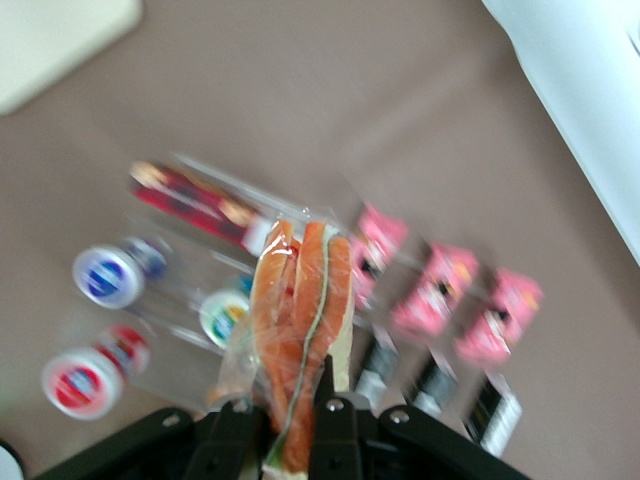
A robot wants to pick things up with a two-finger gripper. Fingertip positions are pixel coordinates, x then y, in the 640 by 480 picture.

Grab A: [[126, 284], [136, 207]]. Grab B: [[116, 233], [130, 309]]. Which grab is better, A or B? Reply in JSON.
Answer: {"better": "B", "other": "finger_hits_object"}

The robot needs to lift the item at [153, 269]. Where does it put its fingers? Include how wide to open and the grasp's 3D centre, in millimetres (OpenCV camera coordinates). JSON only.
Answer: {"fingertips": [[103, 237], [140, 307]], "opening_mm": 84, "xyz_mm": [-214, 35, 407]}

